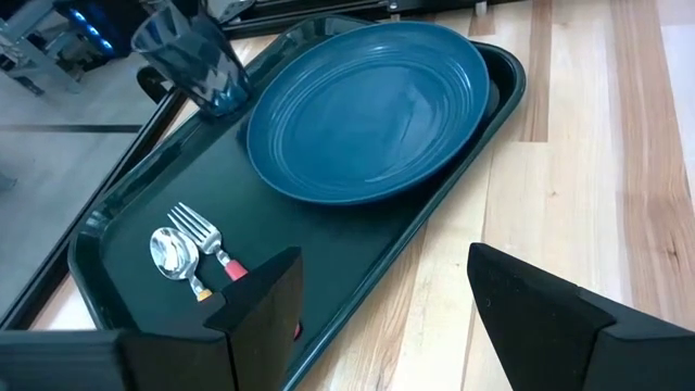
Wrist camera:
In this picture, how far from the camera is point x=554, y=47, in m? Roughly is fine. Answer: About 0.36 metres
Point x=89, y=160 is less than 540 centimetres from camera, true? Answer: Yes
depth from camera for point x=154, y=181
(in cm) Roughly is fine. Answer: About 46 centimetres
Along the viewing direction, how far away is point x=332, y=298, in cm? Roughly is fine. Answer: About 29 centimetres
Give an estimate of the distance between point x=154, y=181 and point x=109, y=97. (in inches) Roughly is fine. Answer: About 111 inches
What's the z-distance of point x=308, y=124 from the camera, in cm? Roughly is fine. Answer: About 40 centimetres
